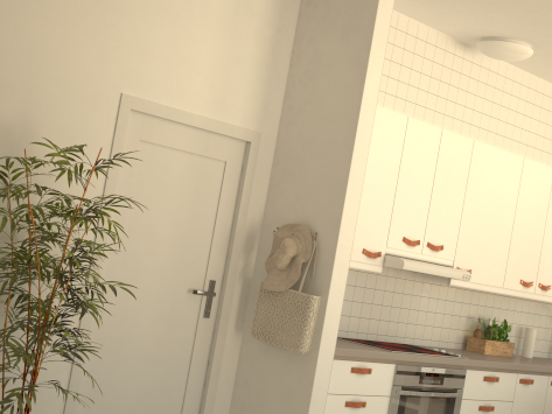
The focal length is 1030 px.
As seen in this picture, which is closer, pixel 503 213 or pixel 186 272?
pixel 186 272

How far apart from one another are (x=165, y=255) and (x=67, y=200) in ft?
4.23

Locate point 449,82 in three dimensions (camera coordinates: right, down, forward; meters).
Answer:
(1.09, -0.78, 6.46)

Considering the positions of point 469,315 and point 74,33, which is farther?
point 469,315

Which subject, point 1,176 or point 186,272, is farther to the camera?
point 186,272

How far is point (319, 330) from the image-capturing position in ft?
17.9

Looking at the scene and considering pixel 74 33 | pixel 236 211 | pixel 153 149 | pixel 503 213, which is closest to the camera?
pixel 74 33

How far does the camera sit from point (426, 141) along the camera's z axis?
6.34 meters

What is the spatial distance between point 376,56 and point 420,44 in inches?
30.7

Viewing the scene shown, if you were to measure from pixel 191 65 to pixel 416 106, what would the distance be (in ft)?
4.95

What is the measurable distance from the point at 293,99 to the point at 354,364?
5.02 ft

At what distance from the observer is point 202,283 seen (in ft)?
18.7

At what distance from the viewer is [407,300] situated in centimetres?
686

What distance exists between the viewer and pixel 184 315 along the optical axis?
564 cm

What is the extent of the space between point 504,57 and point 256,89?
1.62m

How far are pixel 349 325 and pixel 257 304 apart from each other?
0.97 m

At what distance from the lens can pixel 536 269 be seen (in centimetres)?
730

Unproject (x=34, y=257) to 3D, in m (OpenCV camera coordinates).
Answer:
(-1.04, 0.22, 4.53)

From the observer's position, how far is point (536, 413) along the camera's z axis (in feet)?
23.1

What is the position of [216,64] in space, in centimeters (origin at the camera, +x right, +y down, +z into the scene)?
(-32, -77, 559)

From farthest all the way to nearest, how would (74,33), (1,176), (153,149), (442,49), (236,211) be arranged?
(442,49)
(236,211)
(153,149)
(74,33)
(1,176)

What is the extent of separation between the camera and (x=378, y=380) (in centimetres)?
587

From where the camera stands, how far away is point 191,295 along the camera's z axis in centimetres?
566
